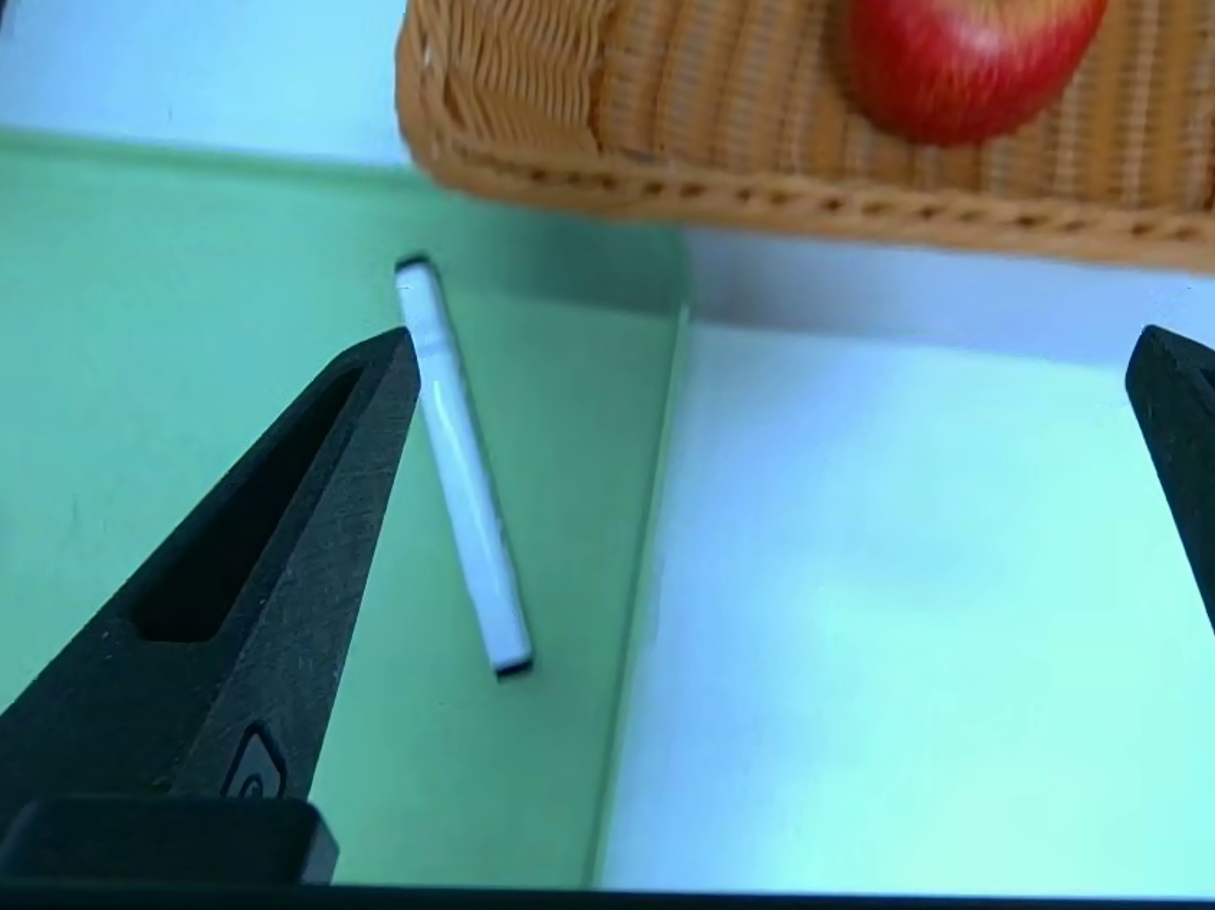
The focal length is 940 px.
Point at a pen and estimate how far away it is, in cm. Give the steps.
Pixel: (463, 480)
Endpoints: (409, 261), (514, 673)
Apparent size = √((514 - 409)² + (673 - 261)²) = 425 px
Actual size ≈ 15.0 cm
Depth = focal length × actual size / apparent size = 940 × 15.0 / 425 = 33.2 cm
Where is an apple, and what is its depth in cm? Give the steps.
Pixel: (978, 9)
Endpoints: (849, 11), (1105, 11)
Apparent size = 1105 - 849 = 256 px
Actual size ≈ 7.4 cm
Depth = focal length × actual size / apparent size = 940 × 7.4 / 256 = 27.2 cm
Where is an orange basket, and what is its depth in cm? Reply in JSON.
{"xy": [626, 62], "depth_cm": 35.1}
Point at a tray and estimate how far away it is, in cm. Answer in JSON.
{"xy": [49, 449], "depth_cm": 35.6}
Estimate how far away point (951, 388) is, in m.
0.33
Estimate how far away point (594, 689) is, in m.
0.32
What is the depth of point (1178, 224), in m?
0.24
